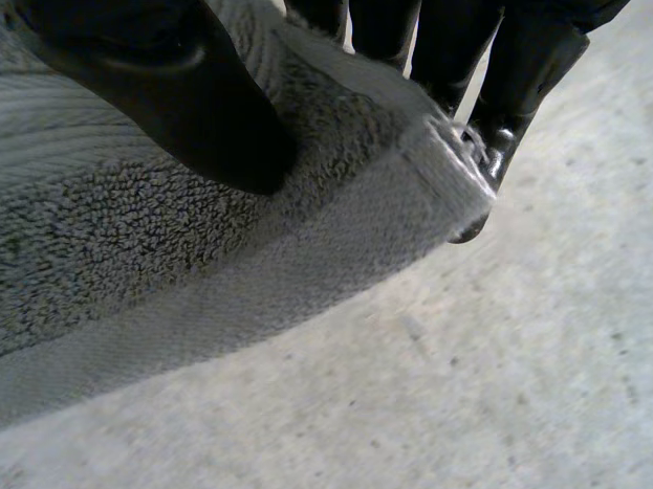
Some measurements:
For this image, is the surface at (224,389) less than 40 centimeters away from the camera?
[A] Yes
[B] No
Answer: B
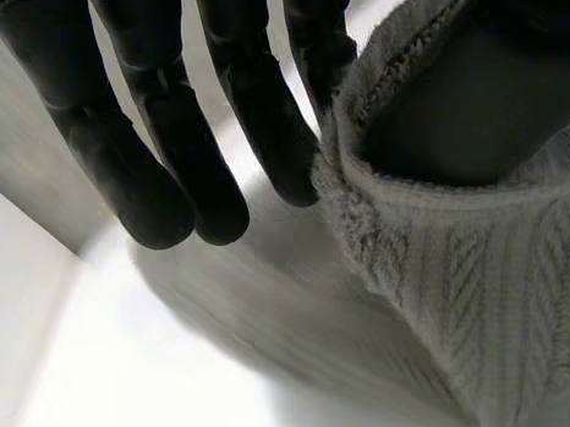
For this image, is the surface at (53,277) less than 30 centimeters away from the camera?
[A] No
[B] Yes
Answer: A
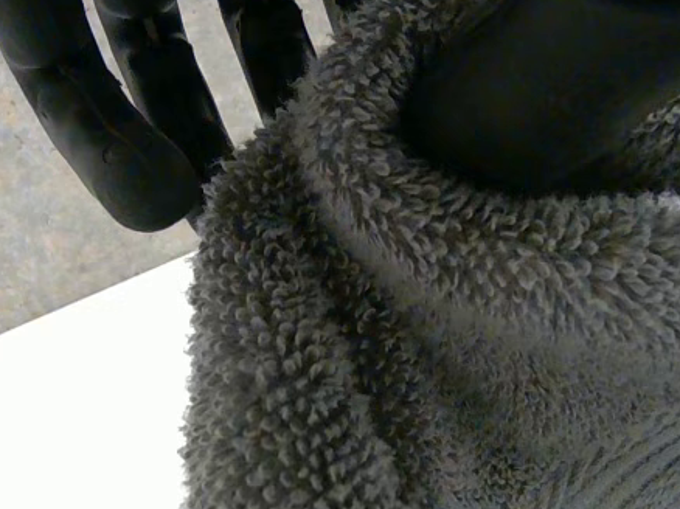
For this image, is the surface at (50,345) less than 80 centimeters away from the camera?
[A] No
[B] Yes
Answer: B
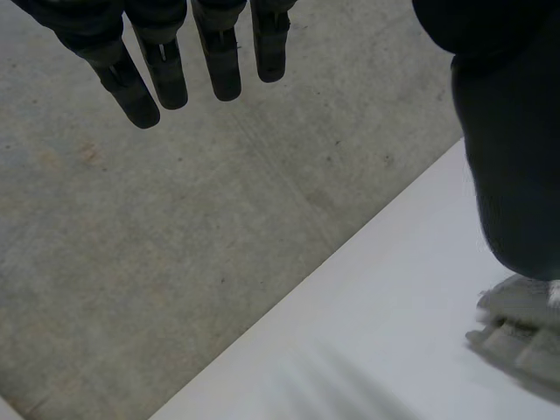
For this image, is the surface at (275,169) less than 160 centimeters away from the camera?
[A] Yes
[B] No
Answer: A
